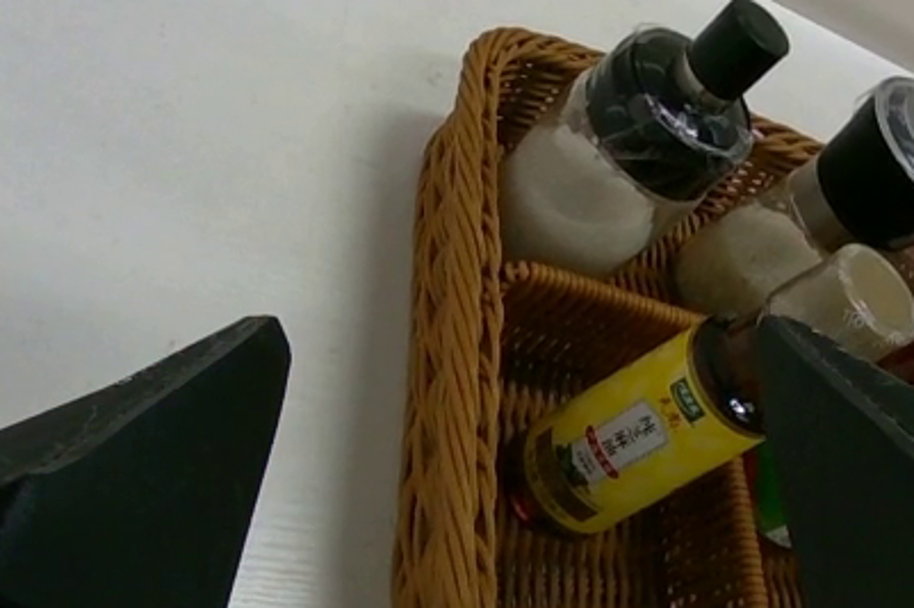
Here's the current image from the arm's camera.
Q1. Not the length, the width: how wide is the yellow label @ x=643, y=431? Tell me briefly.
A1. Maybe 1.5 inches.

